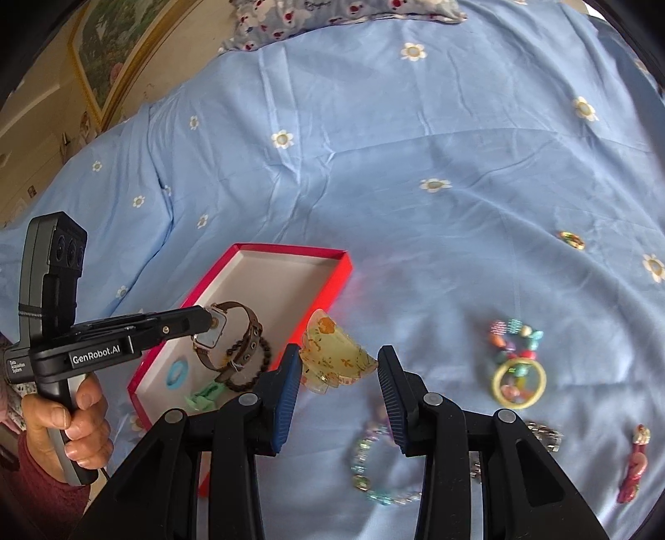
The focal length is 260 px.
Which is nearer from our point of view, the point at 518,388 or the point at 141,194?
the point at 518,388

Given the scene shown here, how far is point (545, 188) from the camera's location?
0.241 m

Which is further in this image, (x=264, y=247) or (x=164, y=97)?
(x=164, y=97)

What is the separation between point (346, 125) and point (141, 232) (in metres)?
0.717

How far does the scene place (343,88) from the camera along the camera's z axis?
1.296 ft

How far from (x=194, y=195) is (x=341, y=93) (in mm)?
518

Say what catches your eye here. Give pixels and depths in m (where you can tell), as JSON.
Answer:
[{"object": "pastel bead bracelet", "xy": [369, 469]}, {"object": "red hair clip", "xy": [634, 465]}, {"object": "box", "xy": [290, 249], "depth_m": 0.322}, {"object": "blue flowered sheet", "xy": [374, 165], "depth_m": 0.411}, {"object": "pillow", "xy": [332, 13]}, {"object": "yellow ring", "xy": [518, 361]}]

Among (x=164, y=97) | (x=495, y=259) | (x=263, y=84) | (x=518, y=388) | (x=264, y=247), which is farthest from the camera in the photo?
(x=164, y=97)

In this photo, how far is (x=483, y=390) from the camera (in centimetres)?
14.9

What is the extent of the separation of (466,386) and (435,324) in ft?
0.203

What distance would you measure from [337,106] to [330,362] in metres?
0.488

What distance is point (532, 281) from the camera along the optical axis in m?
0.179

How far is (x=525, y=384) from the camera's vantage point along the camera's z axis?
130mm

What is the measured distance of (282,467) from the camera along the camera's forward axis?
0.153 metres

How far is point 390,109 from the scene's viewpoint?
0.381 metres

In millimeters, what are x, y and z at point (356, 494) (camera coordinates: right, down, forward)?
(12, 138, 126)

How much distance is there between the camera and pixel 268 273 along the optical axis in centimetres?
34.0

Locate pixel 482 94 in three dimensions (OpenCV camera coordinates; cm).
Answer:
(24.4, -32.0, 28.9)
